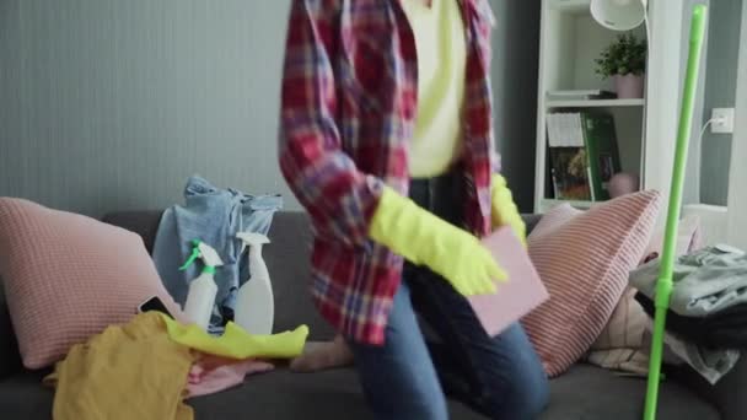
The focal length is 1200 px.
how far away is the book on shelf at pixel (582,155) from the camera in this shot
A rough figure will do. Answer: Depth: 14 ft.
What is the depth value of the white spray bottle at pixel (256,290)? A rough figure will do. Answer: That's 10 ft.
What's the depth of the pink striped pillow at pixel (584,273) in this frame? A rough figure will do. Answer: Close to 9 ft.
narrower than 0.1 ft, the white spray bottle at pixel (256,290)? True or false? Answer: False.
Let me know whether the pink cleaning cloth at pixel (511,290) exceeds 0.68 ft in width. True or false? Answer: False.
